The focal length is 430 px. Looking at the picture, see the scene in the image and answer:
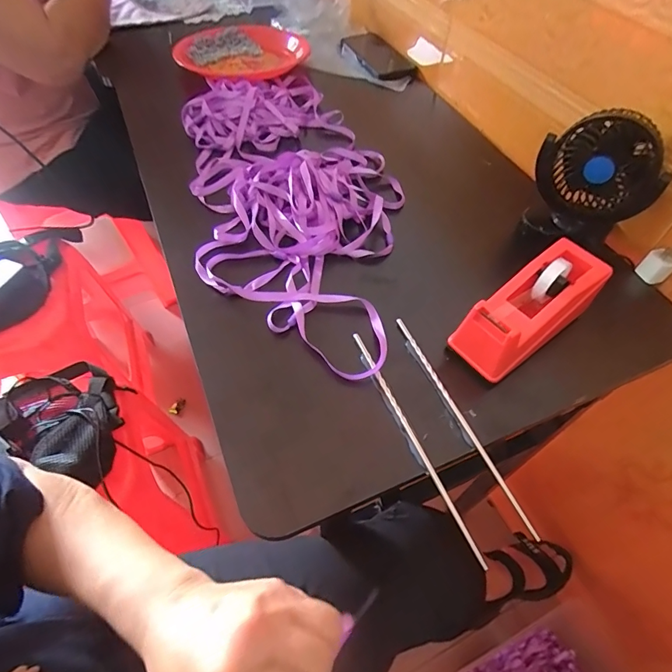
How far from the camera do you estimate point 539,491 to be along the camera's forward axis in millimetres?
812

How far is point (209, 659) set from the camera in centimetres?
22.6

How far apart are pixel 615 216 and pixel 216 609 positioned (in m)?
0.54

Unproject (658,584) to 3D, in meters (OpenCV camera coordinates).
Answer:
(0.499, 0.385, 0.665)

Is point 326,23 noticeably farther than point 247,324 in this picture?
Yes

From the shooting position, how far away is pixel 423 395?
1.308 ft

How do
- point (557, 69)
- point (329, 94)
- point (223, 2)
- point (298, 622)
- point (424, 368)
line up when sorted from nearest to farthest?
point (298, 622) → point (424, 368) → point (557, 69) → point (329, 94) → point (223, 2)

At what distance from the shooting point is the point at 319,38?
884 millimetres

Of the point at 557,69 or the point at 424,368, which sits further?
the point at 557,69

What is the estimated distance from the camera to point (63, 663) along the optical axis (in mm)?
255

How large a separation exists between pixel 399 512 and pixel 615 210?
42.4cm

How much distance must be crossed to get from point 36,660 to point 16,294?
77.7 cm

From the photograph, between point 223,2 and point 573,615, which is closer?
point 573,615

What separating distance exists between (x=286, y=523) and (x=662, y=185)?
49.2 cm

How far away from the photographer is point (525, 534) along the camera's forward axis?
85.6 centimetres

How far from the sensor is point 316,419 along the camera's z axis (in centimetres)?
38.0

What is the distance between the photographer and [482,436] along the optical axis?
374mm

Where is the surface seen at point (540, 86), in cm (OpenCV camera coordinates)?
(29.1, -35.4, 61.0)

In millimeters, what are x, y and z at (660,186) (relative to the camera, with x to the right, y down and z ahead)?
(335, -155, 444)

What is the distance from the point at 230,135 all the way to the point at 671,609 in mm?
977

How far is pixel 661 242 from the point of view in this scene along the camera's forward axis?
19.31 inches

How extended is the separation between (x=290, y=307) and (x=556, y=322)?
0.26 metres

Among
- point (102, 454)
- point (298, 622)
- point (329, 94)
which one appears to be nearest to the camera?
point (298, 622)
